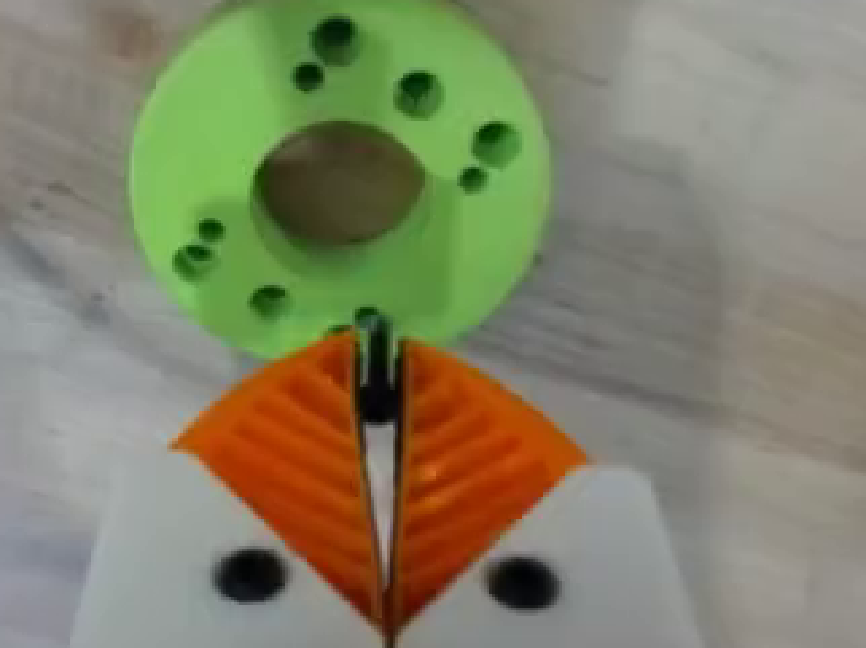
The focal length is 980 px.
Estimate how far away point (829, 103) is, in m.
0.219
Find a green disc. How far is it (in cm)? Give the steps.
Position in the image: (216, 149)
Opposite edges: (126, 178), (550, 144)
Size in the image = √((550 − 126)² + (178 − 144)²) = 425 px
True size ≈ 8.7 cm
Depth = focal length × true size / size in the image = 980 × 8.7 / 425 = 20.1 cm
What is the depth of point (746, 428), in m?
0.269
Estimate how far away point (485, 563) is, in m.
0.146
